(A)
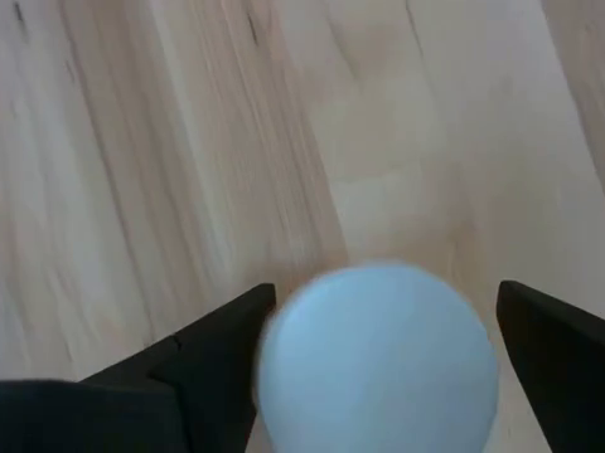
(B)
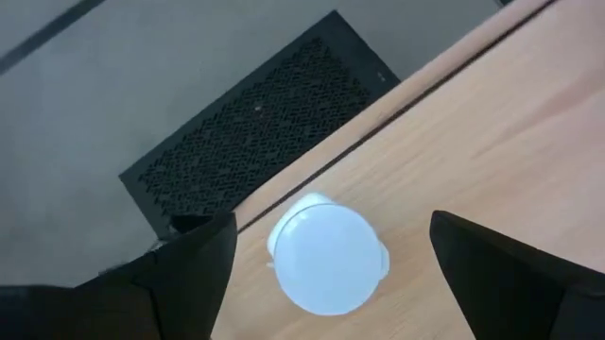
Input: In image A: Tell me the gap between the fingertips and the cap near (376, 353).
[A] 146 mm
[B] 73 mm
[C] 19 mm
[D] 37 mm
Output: D
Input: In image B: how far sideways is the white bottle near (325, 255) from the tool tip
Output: left: 2 mm
